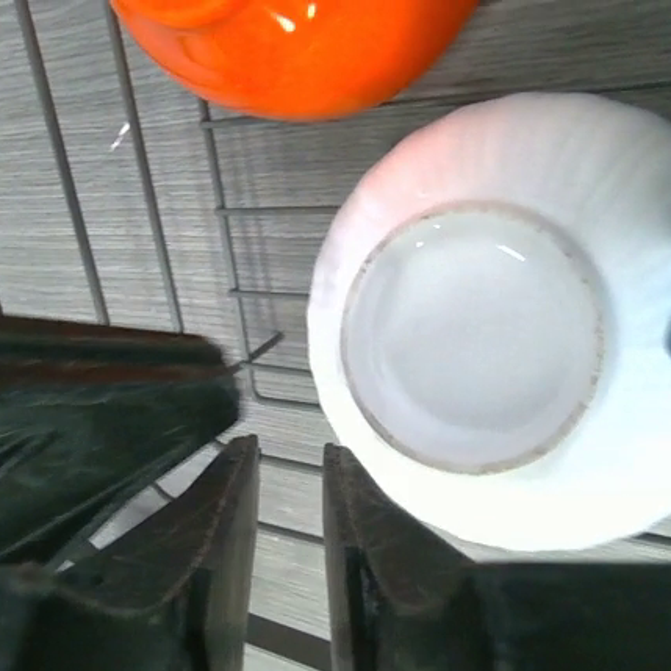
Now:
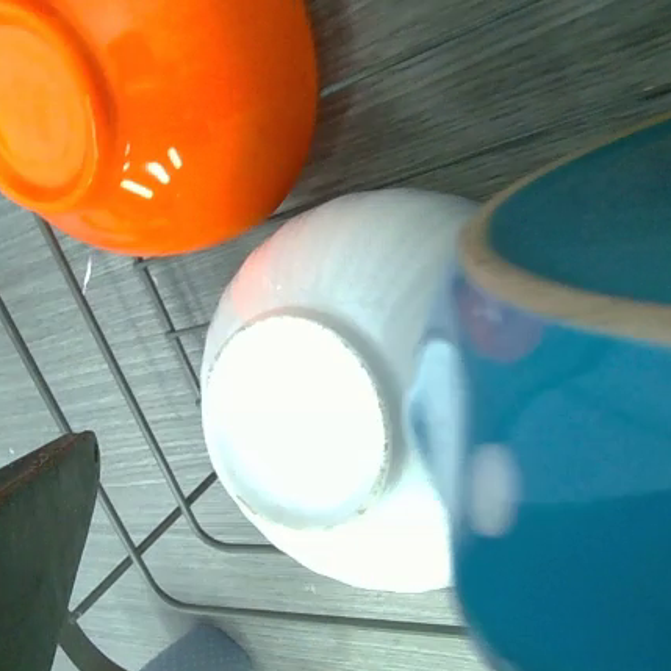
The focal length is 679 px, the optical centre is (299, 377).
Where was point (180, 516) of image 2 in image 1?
hidden
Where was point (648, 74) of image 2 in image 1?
out of view
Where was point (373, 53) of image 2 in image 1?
out of view
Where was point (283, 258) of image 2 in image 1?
[424, 147]
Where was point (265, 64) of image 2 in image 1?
out of view
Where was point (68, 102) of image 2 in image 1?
out of view
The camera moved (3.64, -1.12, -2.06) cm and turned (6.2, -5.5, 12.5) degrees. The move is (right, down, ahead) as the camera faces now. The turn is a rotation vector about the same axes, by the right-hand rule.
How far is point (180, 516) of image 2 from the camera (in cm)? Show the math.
Match in image 1: hidden, so can't triangulate
Depth by eye ≈ 36.6 cm
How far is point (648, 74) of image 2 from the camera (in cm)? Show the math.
Match in image 1: out of view, so can't triangulate
Depth by eye ≈ 17.4 cm
